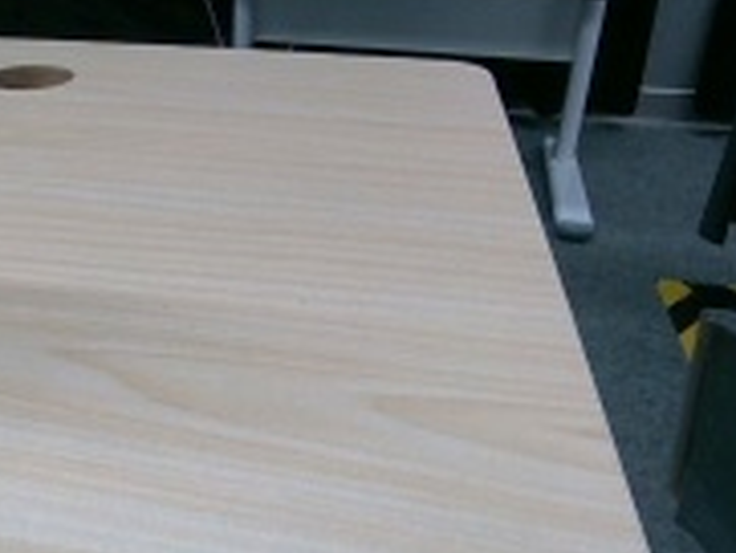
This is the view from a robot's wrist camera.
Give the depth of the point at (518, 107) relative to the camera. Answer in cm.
The range from the camera to the point at (518, 107) is 244.0 cm.
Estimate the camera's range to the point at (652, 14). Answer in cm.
From where the picture was taken, the point at (652, 14) is about 234.1 cm away.
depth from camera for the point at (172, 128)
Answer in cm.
The point at (172, 128) is at a depth of 40.3 cm.
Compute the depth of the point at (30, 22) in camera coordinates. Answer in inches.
From the viewpoint of this photo, the point at (30, 22) is 87.0 in away.
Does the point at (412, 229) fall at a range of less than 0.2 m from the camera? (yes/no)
no
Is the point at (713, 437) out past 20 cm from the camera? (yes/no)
no
